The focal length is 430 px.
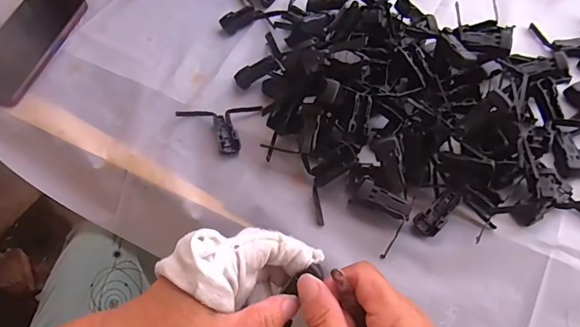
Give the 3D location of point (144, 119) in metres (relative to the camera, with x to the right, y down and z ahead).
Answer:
(-0.146, -0.043, 0.427)

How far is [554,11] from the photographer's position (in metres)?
0.500

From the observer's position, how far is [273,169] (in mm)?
399

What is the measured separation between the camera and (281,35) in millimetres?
489

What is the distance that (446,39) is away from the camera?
0.417m

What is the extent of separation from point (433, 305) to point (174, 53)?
367 millimetres

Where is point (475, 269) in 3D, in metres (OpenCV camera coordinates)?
(0.149, 0.086, 0.345)

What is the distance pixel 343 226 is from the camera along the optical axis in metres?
0.371

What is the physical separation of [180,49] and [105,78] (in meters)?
0.089

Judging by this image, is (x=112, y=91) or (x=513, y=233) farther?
(x=112, y=91)

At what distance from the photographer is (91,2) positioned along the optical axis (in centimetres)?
52.7

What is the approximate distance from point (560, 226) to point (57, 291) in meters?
0.460

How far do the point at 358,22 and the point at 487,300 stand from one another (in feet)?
0.969

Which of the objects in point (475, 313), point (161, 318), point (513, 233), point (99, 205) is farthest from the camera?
point (99, 205)

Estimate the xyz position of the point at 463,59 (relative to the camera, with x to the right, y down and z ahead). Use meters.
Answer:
(0.160, -0.095, 0.407)

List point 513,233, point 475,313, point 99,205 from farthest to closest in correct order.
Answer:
point 99,205 → point 513,233 → point 475,313

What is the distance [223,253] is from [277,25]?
0.326 meters

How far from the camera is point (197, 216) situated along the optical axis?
1.242ft

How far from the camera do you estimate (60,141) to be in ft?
1.417

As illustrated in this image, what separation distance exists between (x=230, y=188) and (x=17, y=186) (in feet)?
2.166

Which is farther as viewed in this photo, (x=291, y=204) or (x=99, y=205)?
(x=99, y=205)

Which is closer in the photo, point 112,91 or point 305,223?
point 305,223

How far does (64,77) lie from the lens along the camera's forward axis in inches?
18.25
